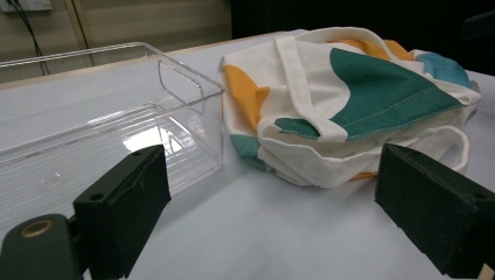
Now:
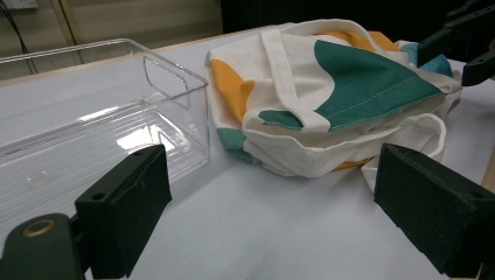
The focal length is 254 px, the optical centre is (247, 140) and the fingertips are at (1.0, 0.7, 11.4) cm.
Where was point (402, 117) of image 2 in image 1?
[421, 128]
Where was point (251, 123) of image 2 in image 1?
[268, 131]
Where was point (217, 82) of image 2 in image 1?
[231, 88]
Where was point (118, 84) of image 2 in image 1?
[130, 87]
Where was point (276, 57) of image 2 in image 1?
[291, 64]
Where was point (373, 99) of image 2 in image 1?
[390, 109]
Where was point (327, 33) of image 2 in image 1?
[340, 40]
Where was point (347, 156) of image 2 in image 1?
[363, 167]
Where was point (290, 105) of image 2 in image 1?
[305, 113]
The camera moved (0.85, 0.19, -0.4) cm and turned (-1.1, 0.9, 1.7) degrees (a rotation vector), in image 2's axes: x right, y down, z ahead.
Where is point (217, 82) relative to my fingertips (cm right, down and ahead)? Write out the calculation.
Same point in image 1: (231, 88)
Lens distortion: small
Corrected for the turn = (231, 88) rotated by (1.1, -0.9, -1.7) degrees = (225, 83)
Shift in x = 225 - 217 = 8 px, too small to triangulate
Depth by eye ≈ 26.2 cm
Right of the camera = (x - centre x) × depth / focal length = (217 - 247) × 26.2 / 254 = -3.1 cm
Down from the camera = (y - centre y) × depth / focal length = (82 - 140) × 26.2 / 254 = -6.0 cm
Offset = (right, down, depth) - fingertips = (-3.1, -6.0, 26.2) - (1.0, 0.7, 11.4) = (-4.1, -6.7, 14.8) cm
Would the fingertips close on that exact spot? no
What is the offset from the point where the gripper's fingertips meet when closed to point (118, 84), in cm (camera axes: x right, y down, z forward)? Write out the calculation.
Same point in image 1: (130, 87)
Lens distortion: small
Corrected for the turn = (130, 87) rotated by (1.1, -0.9, -1.7) degrees = (123, 85)
Shift in x = 123 - 118 = 5 px, too small to triangulate
Depth by eye ≈ 30.7 cm
Right of the camera = (x - centre x) × depth / focal length = (118 - 247) × 30.7 / 254 = -15.6 cm
Down from the camera = (y - centre y) × depth / focal length = (84 - 140) × 30.7 / 254 = -6.8 cm
Offset = (right, down, depth) - fingertips = (-15.6, -6.8, 30.7) - (1.0, 0.7, 11.4) = (-16.6, -7.5, 19.3) cm
Would the fingertips close on that exact spot? no
